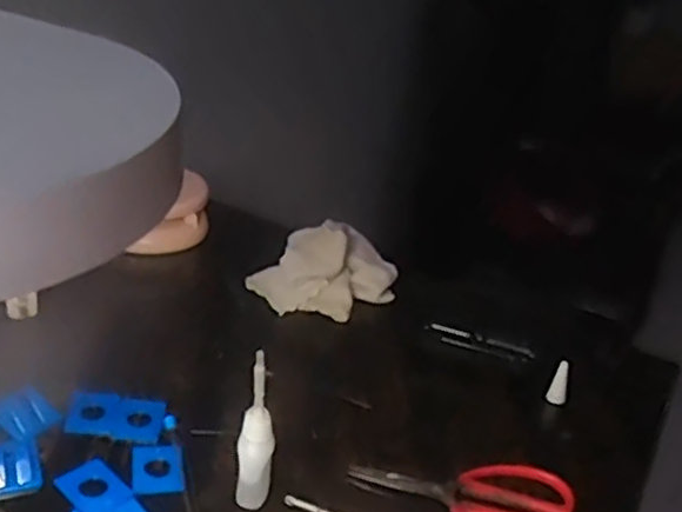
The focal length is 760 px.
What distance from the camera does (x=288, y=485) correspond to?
1.588 feet

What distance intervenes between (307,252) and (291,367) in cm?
14.4

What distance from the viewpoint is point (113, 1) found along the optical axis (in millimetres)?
1170

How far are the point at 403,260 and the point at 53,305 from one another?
5.747ft

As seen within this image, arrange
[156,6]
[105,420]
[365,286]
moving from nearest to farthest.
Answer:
[105,420]
[365,286]
[156,6]

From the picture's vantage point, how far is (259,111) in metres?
1.993

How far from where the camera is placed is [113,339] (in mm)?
614

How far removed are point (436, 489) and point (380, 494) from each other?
0.123ft

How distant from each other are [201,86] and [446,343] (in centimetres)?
125.8

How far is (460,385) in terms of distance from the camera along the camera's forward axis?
2.020 feet

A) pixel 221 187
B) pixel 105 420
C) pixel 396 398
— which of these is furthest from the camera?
pixel 221 187

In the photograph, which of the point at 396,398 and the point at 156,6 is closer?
the point at 396,398

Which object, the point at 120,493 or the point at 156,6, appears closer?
the point at 120,493

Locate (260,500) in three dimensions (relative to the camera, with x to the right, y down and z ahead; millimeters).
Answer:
(-50, 150, 465)

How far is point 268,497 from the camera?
1.559ft

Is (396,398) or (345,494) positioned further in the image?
(396,398)

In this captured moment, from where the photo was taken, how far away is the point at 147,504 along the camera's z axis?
0.463m

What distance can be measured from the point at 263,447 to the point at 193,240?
0.350 meters

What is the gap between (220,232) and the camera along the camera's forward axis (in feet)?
2.637

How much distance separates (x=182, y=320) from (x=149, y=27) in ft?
2.501

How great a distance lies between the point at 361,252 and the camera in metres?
0.732

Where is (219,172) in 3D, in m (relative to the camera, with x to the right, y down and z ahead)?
(-0.345, -0.236, 2.163)

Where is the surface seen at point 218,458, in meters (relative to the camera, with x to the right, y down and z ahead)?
(-0.082, 0.135, 0.506)
